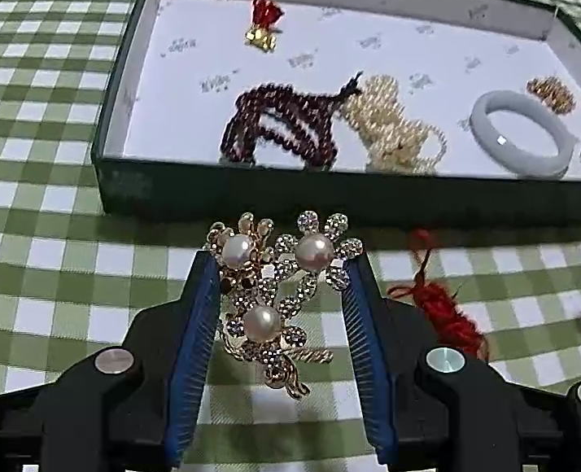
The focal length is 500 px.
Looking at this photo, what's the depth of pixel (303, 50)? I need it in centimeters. Its depth is about 30.0 centimeters.
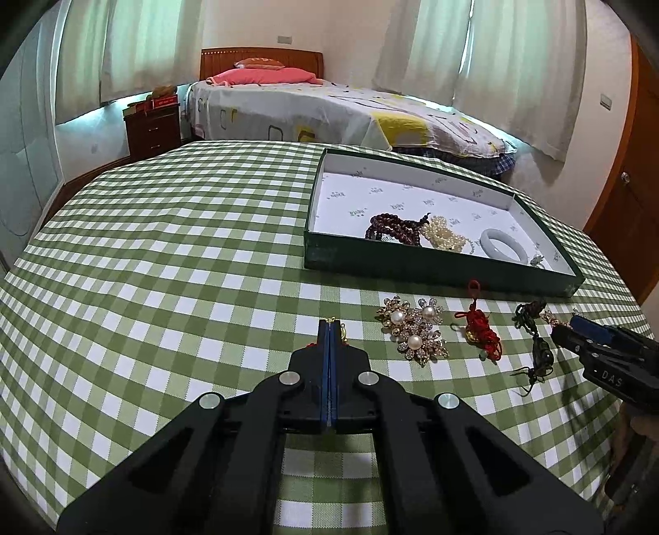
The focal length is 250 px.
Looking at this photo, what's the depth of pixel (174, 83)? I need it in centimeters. Its depth is about 141.8 centimeters.
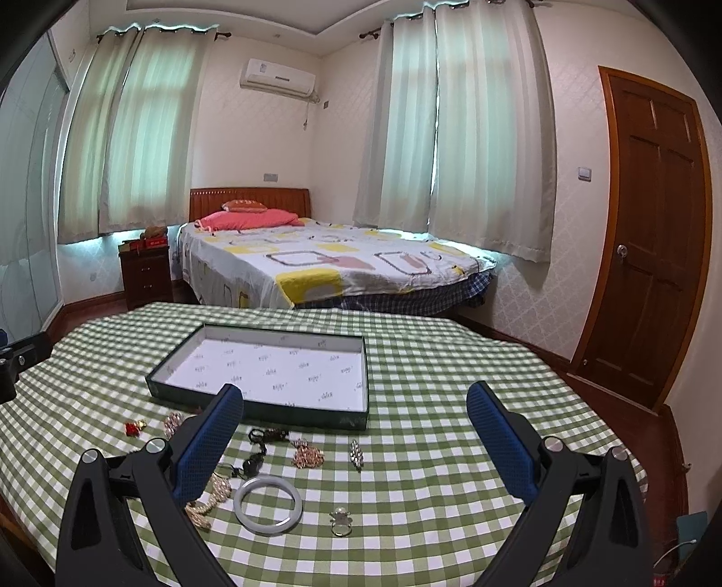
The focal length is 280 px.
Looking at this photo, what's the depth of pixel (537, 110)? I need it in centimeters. Its depth is about 103.1 centimeters.
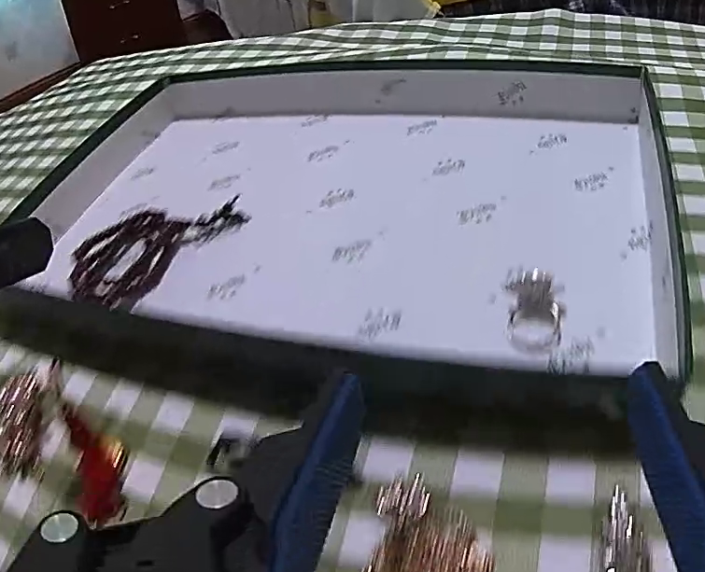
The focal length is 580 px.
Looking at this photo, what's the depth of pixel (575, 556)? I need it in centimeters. Its depth is about 14.2 centimeters.
